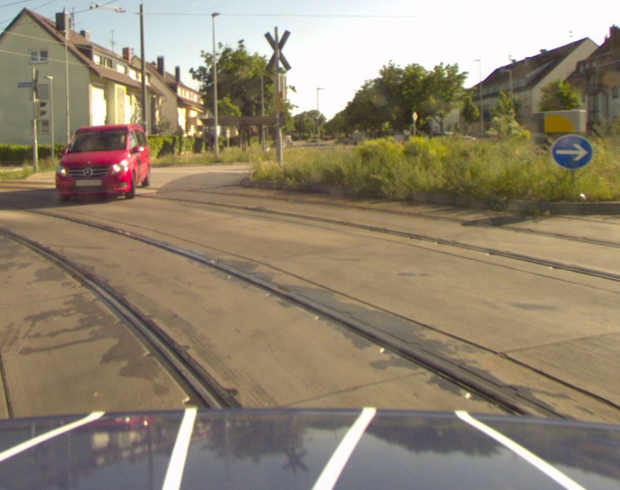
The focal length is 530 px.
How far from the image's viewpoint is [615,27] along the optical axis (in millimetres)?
55437

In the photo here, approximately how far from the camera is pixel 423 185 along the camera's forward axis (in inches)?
469

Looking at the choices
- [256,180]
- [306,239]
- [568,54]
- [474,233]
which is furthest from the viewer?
[568,54]

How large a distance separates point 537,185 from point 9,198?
12.7 metres

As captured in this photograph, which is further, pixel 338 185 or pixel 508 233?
pixel 338 185

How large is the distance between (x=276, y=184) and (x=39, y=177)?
11.7m

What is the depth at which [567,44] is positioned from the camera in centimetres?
6772

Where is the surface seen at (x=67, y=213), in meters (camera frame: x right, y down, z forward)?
(-5.40, -0.60, 10.92)

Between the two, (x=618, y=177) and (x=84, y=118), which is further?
(x=84, y=118)

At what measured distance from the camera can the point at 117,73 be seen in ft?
136

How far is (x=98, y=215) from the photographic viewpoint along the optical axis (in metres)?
10.7

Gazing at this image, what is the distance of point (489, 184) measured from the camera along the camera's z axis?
37.5ft

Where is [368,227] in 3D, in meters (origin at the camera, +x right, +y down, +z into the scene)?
(0.82, -0.31, 9.12)

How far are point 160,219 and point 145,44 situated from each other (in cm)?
2802

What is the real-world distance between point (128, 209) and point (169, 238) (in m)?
3.73

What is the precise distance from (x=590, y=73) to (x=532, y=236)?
52.3 metres

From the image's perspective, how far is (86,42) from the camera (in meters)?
42.7

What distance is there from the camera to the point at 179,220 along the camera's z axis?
10212 millimetres

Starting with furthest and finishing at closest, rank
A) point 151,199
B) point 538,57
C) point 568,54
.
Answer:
point 538,57 > point 568,54 > point 151,199

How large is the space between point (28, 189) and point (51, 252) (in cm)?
1019

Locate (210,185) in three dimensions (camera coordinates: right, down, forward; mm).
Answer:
(-3101, -1756, 15691)

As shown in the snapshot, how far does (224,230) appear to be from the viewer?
29.1ft

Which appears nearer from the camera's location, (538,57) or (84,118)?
(84,118)
